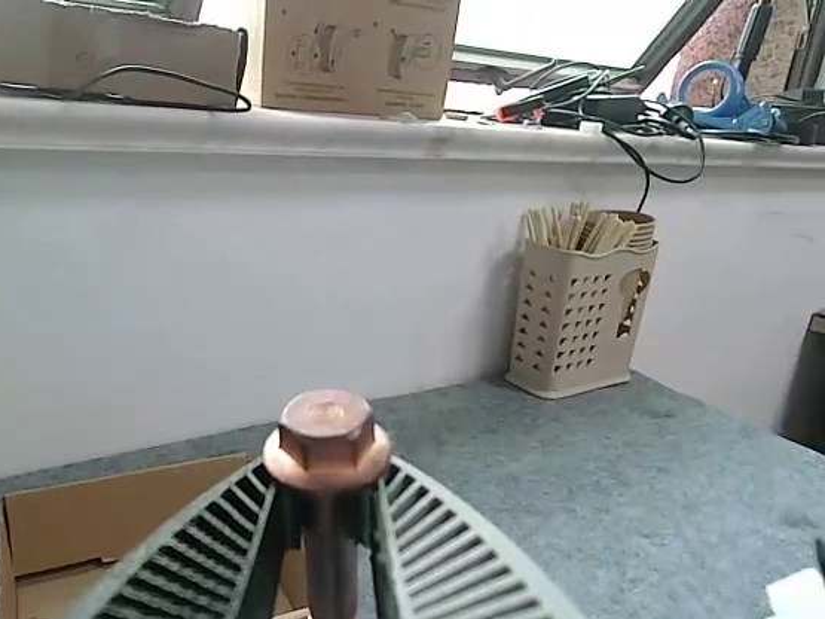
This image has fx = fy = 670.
Getting the copper bolt @ (324, 429) to the open cardboard box @ (98, 530) means moving it which way on screen, right or left?
Left.
As the image shows it, is the cluttered ledge @ (468, 133) left or right of the copper bolt @ (324, 429)?
Right.
In this gripper camera view, is the beige perforated basket @ (581, 313) too wide to fit between fingers that open to 9 centimetres?
Yes.
Horizontal position check: is the beige perforated basket @ (581, 313) right or left of the copper bolt @ (324, 429) in the image?
Right.
For the beige perforated basket @ (581, 313) to reach the open cardboard box @ (98, 530), which depth direction relative to the camera is needed: farther or closer?
Closer.
